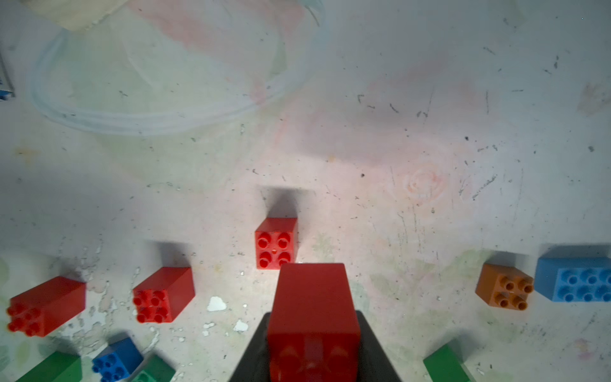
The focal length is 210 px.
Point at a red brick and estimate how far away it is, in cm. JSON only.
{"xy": [312, 307], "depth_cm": 7.7}
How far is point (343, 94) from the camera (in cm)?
19.1
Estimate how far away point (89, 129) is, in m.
0.208
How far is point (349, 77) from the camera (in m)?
0.189
